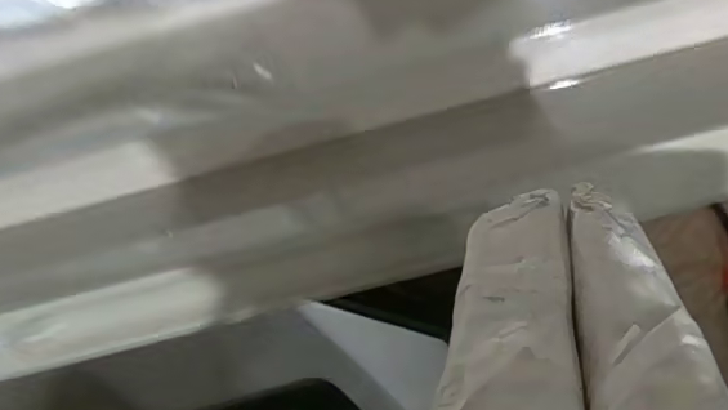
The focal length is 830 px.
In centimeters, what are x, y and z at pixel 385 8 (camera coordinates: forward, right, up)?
(35.3, 1.0, 8.0)

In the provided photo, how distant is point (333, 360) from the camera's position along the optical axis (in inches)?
25.08

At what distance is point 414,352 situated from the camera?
64.1cm

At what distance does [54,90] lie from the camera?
0.377 meters

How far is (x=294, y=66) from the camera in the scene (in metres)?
0.363

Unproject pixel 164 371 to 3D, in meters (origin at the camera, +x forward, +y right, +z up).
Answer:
(0.650, -0.148, -0.127)

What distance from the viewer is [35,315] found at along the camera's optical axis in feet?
0.745

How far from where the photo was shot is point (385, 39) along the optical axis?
35.7cm

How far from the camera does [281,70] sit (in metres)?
0.364

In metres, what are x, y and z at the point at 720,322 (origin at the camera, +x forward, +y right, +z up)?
(0.868, 0.392, -0.129)

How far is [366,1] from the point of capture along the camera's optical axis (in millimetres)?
354

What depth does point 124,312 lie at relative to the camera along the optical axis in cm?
22.3
